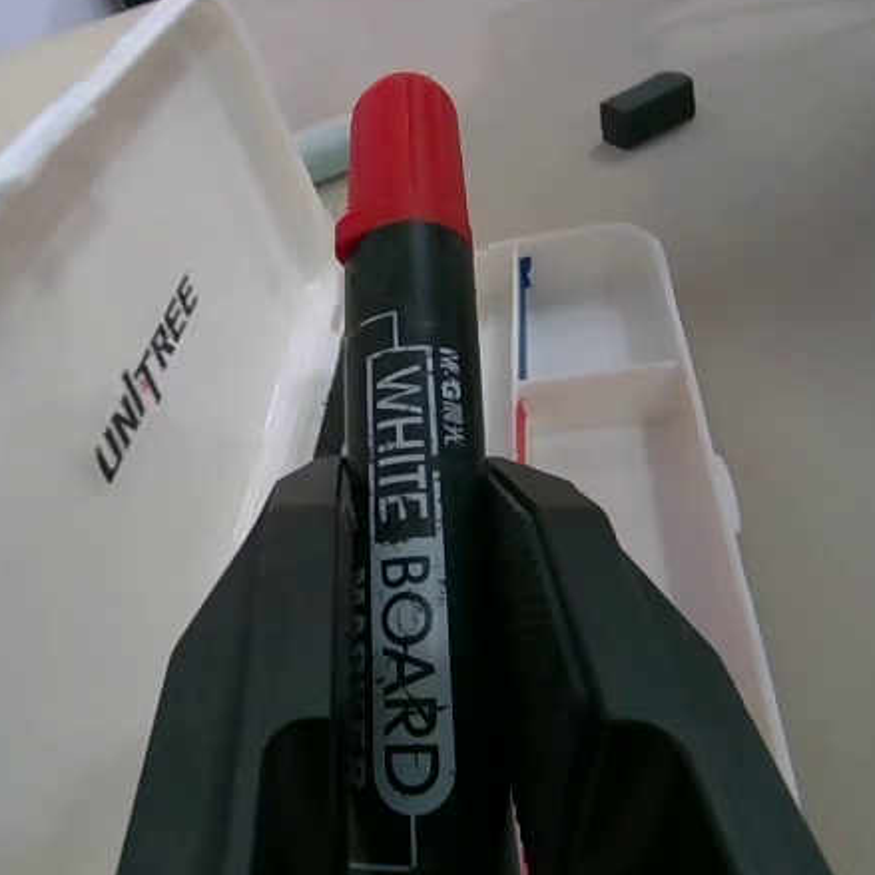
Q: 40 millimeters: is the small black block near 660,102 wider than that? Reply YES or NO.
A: NO
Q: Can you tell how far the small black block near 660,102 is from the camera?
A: 10.7 inches
